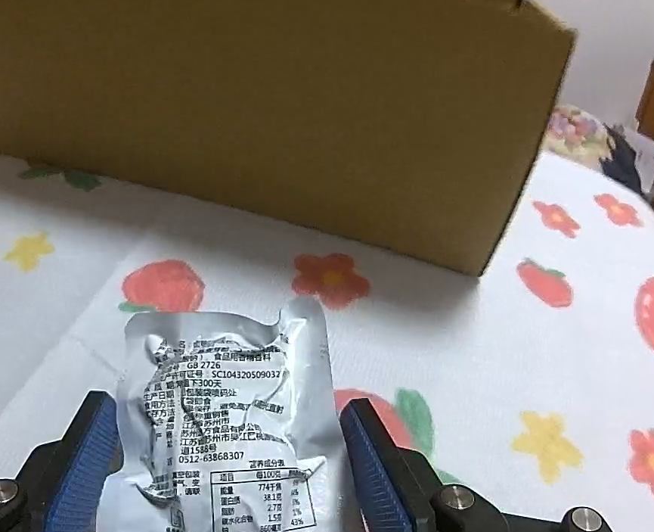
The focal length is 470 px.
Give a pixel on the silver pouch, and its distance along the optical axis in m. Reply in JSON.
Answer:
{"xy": [233, 462], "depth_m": 0.093}

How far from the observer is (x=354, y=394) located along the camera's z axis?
159 millimetres

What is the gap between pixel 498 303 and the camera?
0.670 feet

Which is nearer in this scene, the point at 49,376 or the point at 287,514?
the point at 287,514

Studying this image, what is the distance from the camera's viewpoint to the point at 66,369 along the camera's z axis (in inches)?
5.53

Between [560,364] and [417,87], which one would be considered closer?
[417,87]

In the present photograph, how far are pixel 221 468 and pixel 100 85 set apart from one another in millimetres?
168

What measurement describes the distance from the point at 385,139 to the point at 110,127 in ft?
0.403

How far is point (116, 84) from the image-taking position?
0.174 metres

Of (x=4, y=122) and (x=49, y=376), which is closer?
(x=49, y=376)

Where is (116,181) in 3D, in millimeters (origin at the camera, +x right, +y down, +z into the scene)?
(-108, -45, 221)

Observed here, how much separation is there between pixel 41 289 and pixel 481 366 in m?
0.181

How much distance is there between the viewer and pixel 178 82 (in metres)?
0.169

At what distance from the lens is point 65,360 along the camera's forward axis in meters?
0.143

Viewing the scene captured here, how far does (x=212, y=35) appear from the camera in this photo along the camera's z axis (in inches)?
6.02

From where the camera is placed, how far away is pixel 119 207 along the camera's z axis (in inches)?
8.20

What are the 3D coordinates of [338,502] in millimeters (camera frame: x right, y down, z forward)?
(4, 52, 94)

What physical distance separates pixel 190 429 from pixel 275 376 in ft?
0.077
